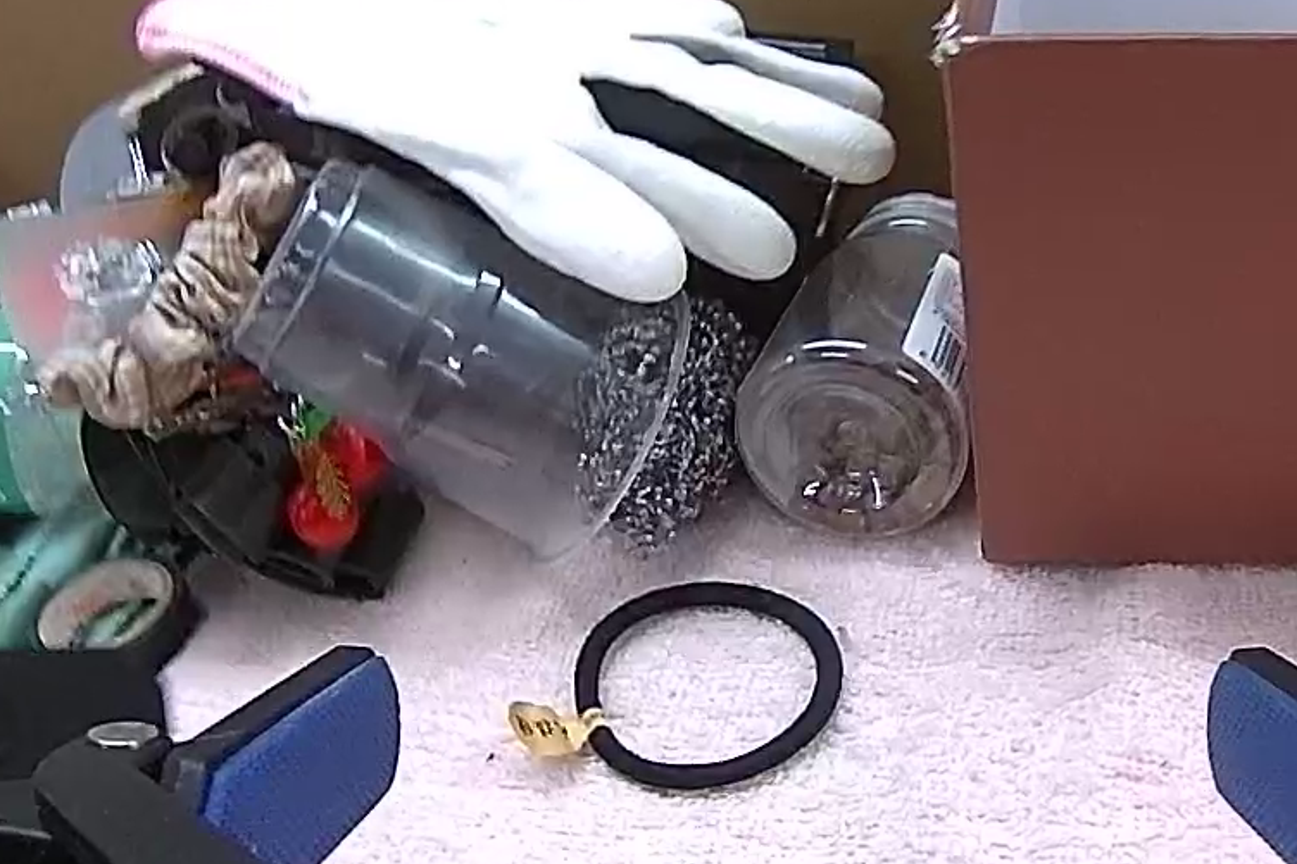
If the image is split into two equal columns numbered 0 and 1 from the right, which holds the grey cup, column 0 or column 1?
column 1
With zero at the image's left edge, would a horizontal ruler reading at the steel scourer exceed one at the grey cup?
yes
